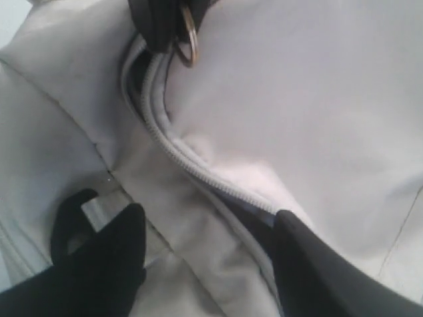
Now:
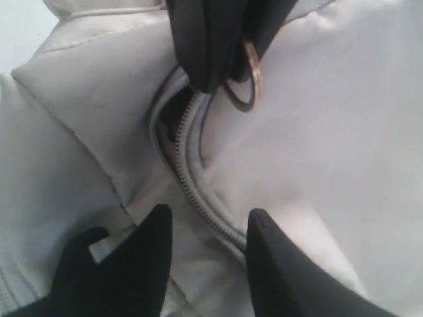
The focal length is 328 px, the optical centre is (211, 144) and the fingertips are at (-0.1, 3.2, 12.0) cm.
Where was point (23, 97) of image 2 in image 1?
[9, 75]
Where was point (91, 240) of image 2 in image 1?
[82, 200]
